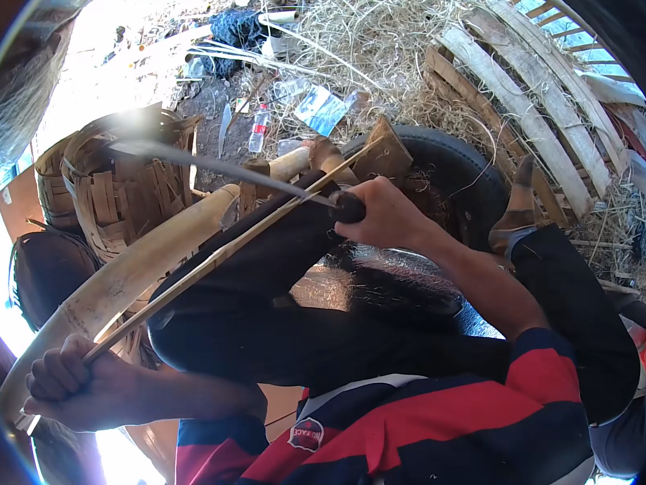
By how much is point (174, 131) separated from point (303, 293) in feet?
1.918

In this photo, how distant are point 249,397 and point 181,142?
53.8cm

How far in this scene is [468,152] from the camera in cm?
46.5

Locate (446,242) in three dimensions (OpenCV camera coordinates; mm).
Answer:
(146, 1, 270)

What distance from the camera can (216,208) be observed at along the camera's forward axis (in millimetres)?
482

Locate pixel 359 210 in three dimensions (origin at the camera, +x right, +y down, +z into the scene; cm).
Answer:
(4.2, -3.7, 28.1)

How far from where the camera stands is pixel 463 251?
263 millimetres

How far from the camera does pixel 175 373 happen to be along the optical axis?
0.727 feet

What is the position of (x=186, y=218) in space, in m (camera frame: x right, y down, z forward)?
(-0.269, -0.046, 0.434)

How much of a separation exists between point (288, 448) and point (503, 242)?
0.532 m

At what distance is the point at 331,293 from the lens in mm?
541

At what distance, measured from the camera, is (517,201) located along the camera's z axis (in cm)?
39.0

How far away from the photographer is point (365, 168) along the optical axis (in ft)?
1.718

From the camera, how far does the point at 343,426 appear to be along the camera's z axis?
0.697 feet

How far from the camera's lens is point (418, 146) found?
50.9cm

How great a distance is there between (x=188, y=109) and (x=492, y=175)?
59.02 inches
